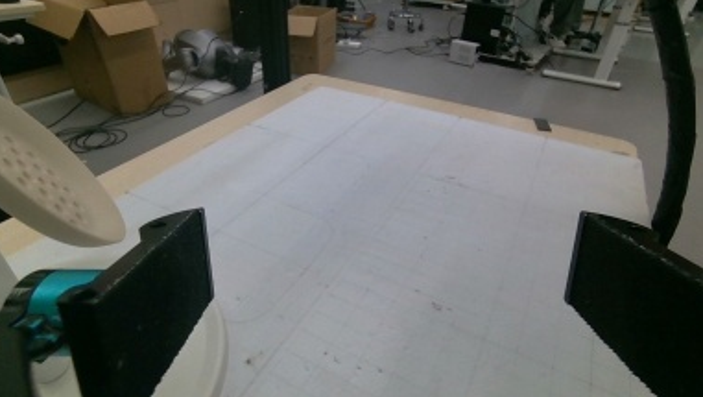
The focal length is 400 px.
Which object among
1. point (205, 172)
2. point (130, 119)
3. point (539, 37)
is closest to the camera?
point (205, 172)

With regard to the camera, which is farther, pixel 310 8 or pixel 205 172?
pixel 310 8

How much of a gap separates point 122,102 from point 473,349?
2.200 metres

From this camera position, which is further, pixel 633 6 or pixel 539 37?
pixel 539 37

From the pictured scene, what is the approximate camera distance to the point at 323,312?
306mm

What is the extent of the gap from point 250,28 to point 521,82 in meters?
2.000

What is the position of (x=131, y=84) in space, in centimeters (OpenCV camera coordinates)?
(-110.4, -57.5, 200.8)

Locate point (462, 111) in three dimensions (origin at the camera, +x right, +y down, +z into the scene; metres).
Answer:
(0.184, -0.144, 0.669)

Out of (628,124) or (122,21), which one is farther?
(628,124)

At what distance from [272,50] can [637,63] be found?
127.13 inches

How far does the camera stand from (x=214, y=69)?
2.417 m

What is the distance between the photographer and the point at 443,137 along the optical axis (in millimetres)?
569

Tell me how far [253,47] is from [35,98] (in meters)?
1.464

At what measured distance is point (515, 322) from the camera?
30.6 centimetres

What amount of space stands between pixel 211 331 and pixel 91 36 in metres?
2.067

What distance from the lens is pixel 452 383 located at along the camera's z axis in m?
0.262

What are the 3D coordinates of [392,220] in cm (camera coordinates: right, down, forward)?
(4.1, 2.3, 40.5)

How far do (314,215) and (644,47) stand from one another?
4152mm

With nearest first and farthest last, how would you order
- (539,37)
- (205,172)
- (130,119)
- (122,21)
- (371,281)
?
(371,281)
(205,172)
(122,21)
(130,119)
(539,37)

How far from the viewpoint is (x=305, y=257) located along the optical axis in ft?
1.164

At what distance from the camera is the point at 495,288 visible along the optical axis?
334 millimetres

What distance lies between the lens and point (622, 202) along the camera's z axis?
452 mm

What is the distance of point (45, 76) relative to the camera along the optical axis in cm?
219.1
